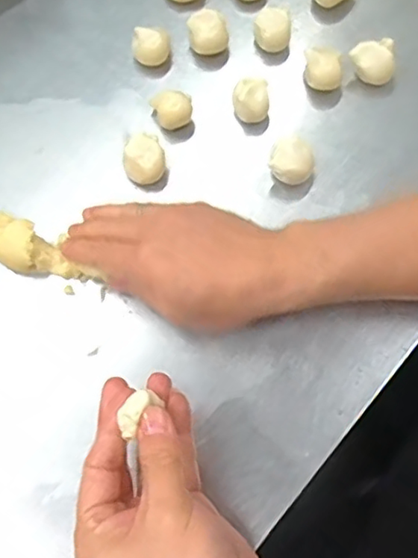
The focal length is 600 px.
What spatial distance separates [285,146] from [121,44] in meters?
0.188

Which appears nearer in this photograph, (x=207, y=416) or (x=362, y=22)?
(x=207, y=416)

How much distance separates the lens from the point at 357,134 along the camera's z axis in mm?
476

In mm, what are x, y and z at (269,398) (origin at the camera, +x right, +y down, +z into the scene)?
(42, 83, 419)

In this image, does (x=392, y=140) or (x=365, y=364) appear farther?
(x=392, y=140)

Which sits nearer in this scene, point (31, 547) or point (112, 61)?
point (31, 547)

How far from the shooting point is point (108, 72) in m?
0.518

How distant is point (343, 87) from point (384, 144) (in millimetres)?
64

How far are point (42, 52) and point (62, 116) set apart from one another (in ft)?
0.220

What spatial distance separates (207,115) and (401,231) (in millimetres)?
223

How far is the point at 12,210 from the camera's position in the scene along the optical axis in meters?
0.486

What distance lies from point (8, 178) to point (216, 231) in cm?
20.7

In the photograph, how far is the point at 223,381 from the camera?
0.426 metres

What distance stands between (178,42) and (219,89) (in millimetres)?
57

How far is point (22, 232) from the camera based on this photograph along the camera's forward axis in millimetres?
444

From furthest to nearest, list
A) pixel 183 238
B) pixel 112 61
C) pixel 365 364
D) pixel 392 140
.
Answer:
pixel 112 61, pixel 392 140, pixel 365 364, pixel 183 238

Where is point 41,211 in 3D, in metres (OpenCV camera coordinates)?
(-0.134, -0.055, 0.483)

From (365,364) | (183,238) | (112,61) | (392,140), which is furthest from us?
(112,61)

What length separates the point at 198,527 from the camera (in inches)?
12.18

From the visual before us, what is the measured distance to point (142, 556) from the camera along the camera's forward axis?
30.6 centimetres

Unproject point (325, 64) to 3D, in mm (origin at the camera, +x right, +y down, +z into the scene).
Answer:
(95, -174, 474)

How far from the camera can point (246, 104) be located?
470 millimetres

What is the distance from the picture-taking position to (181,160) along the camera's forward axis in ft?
1.625
